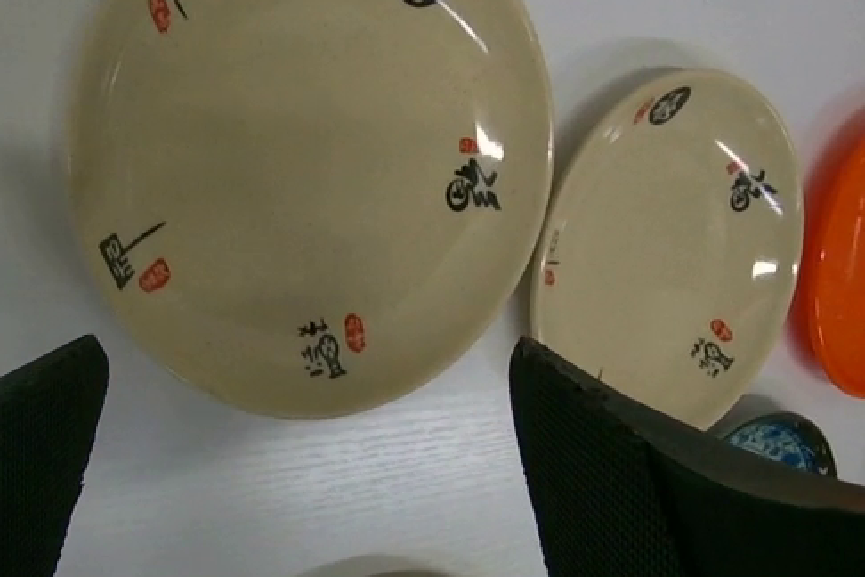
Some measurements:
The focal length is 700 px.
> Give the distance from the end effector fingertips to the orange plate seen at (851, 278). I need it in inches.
12.9 inches
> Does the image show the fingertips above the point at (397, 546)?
yes
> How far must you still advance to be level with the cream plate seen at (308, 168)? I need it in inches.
2.9 inches
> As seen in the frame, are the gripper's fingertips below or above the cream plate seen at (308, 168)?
below
